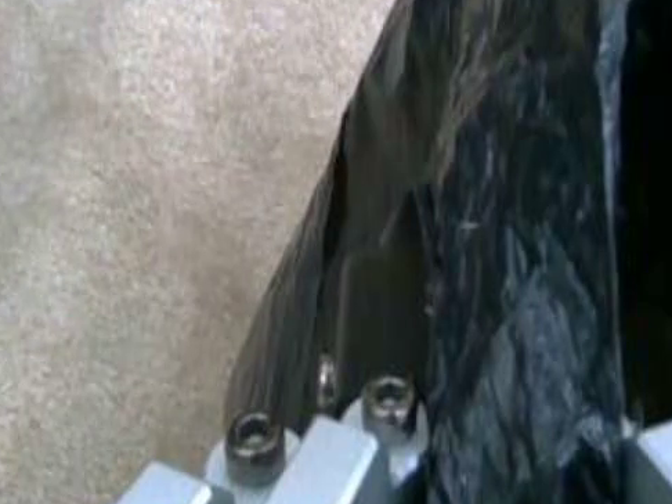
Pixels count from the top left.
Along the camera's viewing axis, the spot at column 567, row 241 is 81 millimetres out.
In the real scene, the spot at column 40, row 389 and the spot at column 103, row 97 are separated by 137 millimetres, point to point.
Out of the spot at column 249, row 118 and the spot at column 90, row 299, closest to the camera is the spot at column 90, row 299.
